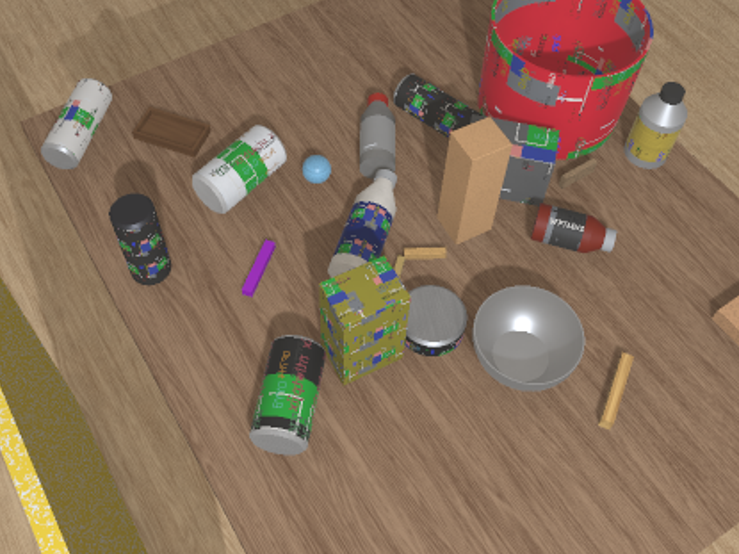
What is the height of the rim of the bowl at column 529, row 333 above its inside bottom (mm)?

57

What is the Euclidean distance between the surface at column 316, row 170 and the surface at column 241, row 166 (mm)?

103

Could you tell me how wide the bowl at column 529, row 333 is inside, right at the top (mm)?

125

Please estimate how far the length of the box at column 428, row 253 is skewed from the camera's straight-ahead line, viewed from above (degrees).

84

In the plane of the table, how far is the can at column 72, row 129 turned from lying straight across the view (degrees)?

78

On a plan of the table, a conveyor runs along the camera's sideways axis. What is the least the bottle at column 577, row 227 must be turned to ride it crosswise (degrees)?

76

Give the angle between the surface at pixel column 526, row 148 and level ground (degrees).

1

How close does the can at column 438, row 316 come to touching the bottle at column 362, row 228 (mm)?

46

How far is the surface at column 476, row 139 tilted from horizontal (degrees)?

0

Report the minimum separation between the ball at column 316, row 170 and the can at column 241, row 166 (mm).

24

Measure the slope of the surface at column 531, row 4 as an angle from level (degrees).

89

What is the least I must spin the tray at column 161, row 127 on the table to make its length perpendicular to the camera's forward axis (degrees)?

20

